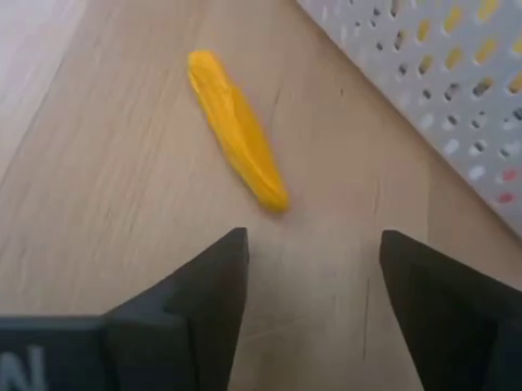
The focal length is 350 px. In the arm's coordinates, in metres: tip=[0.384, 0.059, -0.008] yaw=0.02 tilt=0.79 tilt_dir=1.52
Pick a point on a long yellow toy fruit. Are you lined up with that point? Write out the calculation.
Long yellow toy fruit: pixel (232, 120)
Where the gripper would land if lowered straight down: (308, 255)
Offset right in the picture ≈ -0.026 m
Offset up in the picture ≈ 0.044 m
Picture right, in the arm's axes = (cos(yaw), sin(yaw)) = (cos(0.02), sin(0.02)) = (1.000, 0.020)
Picture up, in the arm's axes = (-sin(yaw), cos(yaw)) = (-0.020, 1.000)
Move = offset right × picture right + offset up × picture up = -0.026 × (1.000, 0.020) + 0.044 × (-0.020, 1.000) = (-0.027, 0.043) m
New position = tip + move = (0.384, 0.059) + (-0.027, 0.043) = (0.357, 0.102) m
Length of the move = √((-0.027)² + 0.043²) = 0.051 m
Lined up (within 0.02 m)? 0.051 ≥ 0.02, so no
